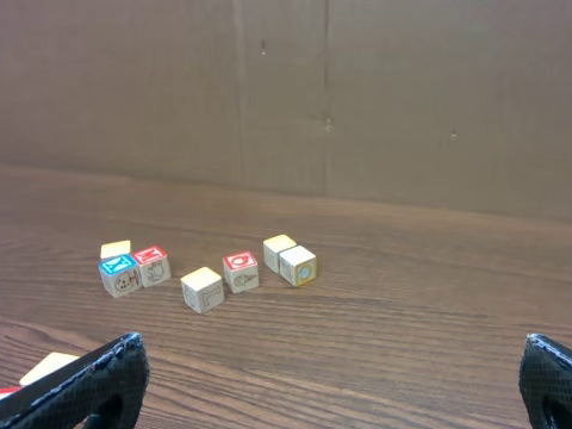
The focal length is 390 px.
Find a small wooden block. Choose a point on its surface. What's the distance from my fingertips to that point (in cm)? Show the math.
Where the fingertips would meet: at (330, 354), depth ≈ 9.5 cm
Small wooden block: at (200, 285), depth ≈ 37.8 cm
Forward = object depth - fingertip depth = 37.8 - 9.5 = 28.3 cm
Right of the fingertips ≈ -12.8 cm
Down from the fingertips ≈ 3.6 cm
Distance = sqrt(forward^2 + right^2 + down^2) = sqrt(28.3^2 + (-12.8)^2 + 3.6^2) = 31.3 cm
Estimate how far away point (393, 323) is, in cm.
37.2
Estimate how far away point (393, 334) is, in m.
0.36
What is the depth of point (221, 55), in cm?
61.0
